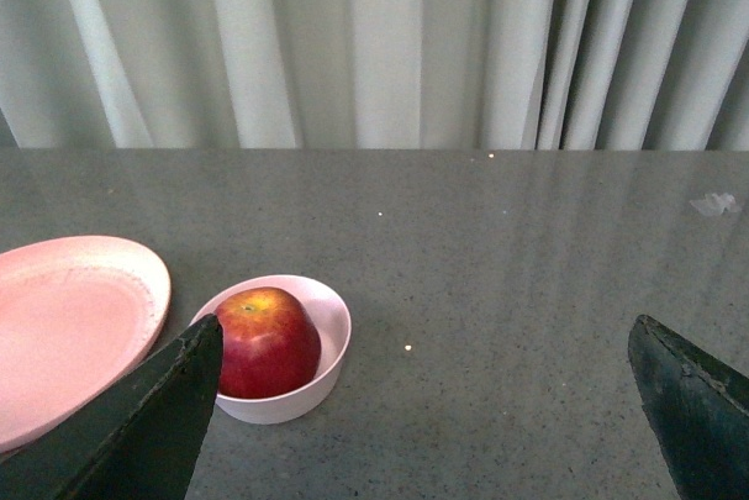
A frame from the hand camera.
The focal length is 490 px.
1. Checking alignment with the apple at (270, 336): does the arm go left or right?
I'm going with left.
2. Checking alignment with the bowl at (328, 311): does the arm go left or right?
I'm going with left.
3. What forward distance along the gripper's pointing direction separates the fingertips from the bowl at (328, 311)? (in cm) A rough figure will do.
Roughly 24 cm.
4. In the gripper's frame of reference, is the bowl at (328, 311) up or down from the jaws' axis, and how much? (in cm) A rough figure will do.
Shift 20 cm down.
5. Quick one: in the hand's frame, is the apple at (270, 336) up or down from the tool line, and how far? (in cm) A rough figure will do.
Move the gripper 17 cm down.
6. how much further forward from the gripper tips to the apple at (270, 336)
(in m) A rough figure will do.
Still 0.17 m.
